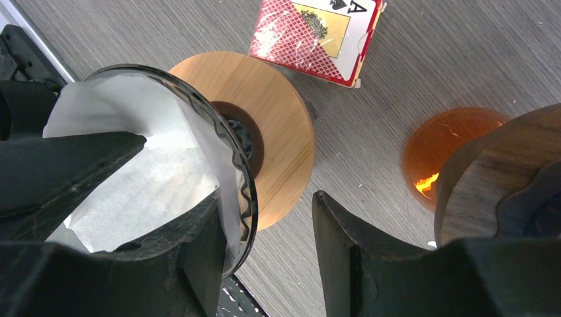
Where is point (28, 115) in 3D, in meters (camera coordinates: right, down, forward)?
(-0.248, -0.046, 0.282)

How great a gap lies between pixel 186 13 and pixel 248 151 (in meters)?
0.177

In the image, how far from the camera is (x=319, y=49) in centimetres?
22.5

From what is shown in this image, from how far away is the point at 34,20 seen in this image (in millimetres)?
322

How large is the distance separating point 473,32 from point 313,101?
0.129 metres

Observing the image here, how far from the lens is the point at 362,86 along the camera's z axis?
24.1 cm

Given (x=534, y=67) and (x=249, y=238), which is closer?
(x=249, y=238)

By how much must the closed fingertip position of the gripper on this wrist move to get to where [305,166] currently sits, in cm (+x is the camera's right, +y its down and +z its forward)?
(2.0, -1.5, 2.3)

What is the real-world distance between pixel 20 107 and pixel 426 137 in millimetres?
375

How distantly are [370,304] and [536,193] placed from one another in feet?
0.266

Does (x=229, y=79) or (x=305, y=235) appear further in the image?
(x=305, y=235)

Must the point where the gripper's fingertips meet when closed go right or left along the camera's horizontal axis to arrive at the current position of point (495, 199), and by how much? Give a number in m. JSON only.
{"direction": "right", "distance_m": 0.084}

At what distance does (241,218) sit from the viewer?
0.393 feet

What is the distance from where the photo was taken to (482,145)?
10.7cm

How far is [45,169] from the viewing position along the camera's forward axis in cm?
10.8

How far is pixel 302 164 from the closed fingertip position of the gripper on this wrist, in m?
0.034

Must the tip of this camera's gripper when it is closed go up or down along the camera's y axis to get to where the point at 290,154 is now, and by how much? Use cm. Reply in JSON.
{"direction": "up", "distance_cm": 2.2}

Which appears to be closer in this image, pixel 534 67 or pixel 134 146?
pixel 134 146

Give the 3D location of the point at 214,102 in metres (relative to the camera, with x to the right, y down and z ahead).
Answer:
(-0.039, -0.037, 0.178)

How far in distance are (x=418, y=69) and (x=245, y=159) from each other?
187mm

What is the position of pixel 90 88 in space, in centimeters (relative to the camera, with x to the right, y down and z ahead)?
(-8.0, -3.2, 12.2)

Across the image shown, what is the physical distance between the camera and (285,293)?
0.308m

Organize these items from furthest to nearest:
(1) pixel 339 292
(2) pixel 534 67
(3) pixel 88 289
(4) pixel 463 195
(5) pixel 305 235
(5) pixel 305 235 > (2) pixel 534 67 > (4) pixel 463 195 > (1) pixel 339 292 > (3) pixel 88 289

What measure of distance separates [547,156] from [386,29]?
16.6 centimetres

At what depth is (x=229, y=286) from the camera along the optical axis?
1.070 ft

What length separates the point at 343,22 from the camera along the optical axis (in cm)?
21.6

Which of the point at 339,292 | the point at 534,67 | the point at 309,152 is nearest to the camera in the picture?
the point at 339,292
